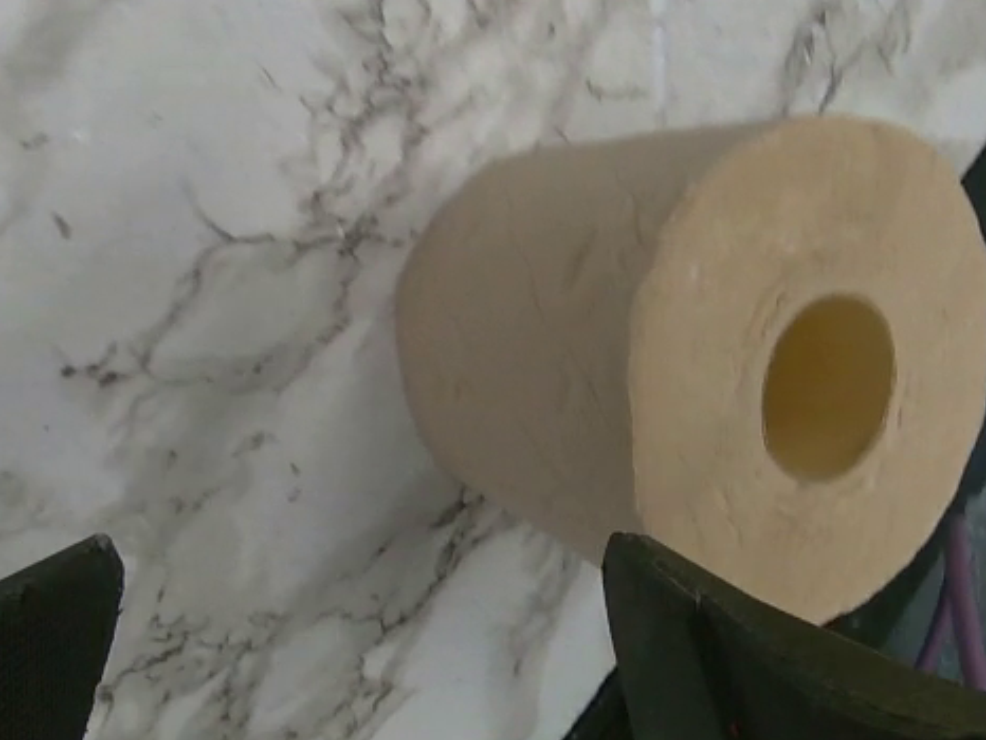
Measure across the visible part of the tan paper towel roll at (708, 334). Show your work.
Physical size ~ 14.8 cm
Edges: (412, 253), (982, 409)
Apparent size = sqrt((982 - 412)**2 + (409 - 253)**2) = 591 px
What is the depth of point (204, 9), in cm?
20.3
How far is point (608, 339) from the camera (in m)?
0.154
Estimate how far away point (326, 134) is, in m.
0.223
